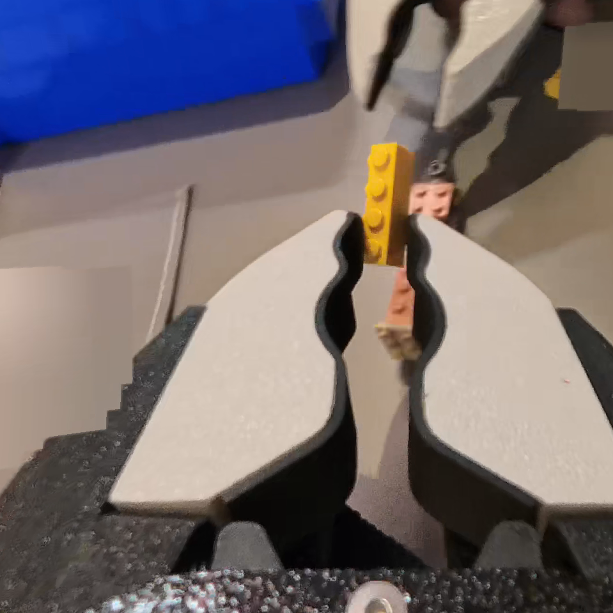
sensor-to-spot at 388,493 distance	0.18m.
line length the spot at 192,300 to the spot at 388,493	0.13m.
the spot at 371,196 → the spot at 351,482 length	0.08m.
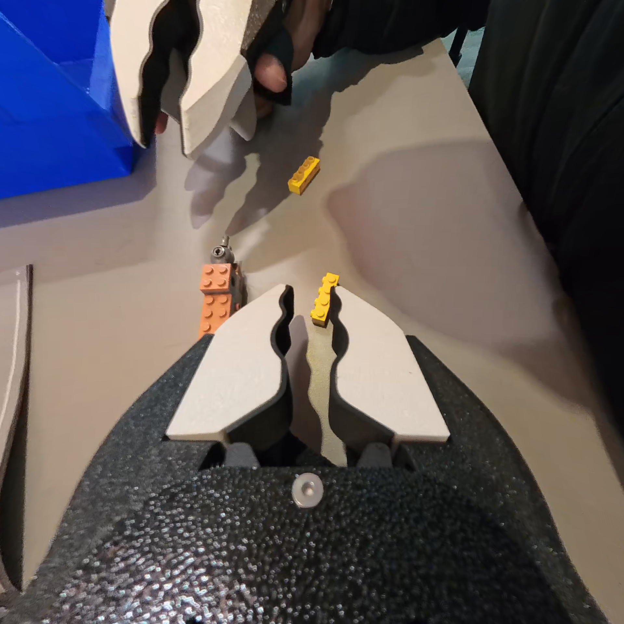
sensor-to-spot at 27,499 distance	0.14m.
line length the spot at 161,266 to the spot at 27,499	0.14m.
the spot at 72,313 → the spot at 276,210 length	0.16m.
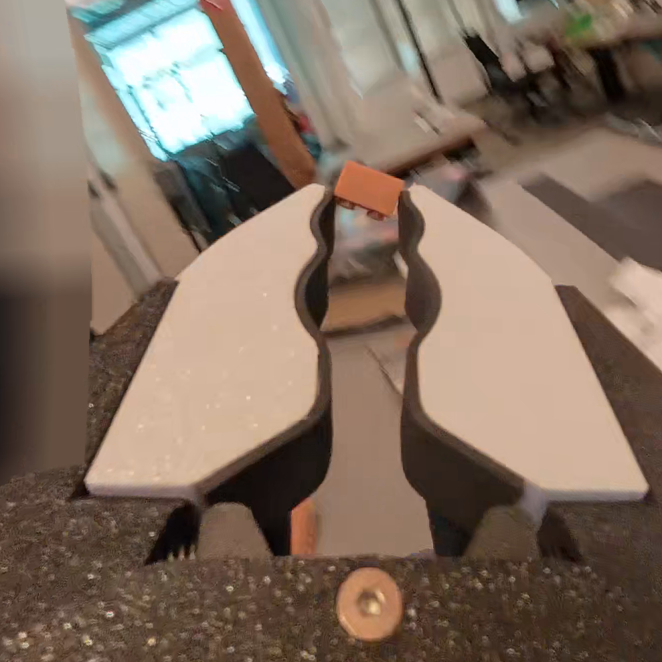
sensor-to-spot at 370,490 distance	0.46m.
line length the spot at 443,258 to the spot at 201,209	2.14m.
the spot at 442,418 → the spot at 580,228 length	0.67m.
